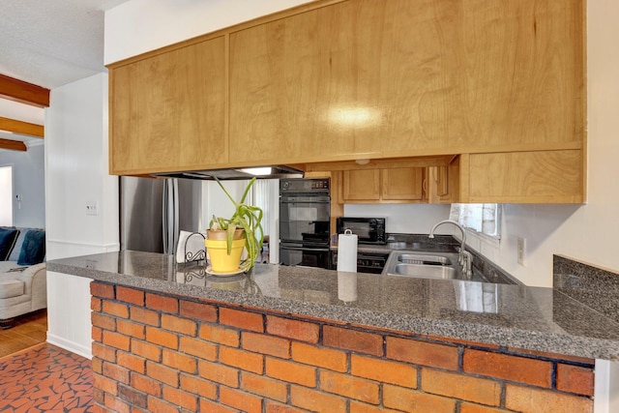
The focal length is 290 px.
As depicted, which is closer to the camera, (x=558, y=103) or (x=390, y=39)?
(x=558, y=103)

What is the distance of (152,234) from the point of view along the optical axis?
9.80 feet

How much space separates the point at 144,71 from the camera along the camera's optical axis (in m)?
1.48

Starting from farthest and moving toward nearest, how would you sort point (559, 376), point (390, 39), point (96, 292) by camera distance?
point (96, 292)
point (390, 39)
point (559, 376)

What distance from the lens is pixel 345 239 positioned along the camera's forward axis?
2.37m

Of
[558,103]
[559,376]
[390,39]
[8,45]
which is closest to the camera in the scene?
[559,376]

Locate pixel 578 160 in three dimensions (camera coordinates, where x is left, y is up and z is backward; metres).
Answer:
(-0.75, 0.13, -0.82)

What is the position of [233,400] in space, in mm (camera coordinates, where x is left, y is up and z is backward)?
(258, -659, -998)

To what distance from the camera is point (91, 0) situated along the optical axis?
1609 millimetres

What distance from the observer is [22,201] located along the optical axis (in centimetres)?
542

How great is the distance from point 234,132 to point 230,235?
1.59ft

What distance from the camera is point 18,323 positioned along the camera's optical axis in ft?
11.8

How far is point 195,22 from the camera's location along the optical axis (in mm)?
1353

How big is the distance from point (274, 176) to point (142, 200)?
2.01 m

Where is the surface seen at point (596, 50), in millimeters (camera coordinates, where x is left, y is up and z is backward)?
(-756, 411, -776)

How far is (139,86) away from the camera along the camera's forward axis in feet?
4.90

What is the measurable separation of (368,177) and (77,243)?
310 cm

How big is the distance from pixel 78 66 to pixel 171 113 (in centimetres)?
184

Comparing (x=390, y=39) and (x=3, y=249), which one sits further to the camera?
(x=3, y=249)

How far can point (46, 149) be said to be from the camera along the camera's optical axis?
3.04 metres

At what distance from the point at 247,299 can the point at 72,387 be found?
2.57 meters

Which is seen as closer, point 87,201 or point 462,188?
point 462,188

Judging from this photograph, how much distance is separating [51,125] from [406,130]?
3.63 m
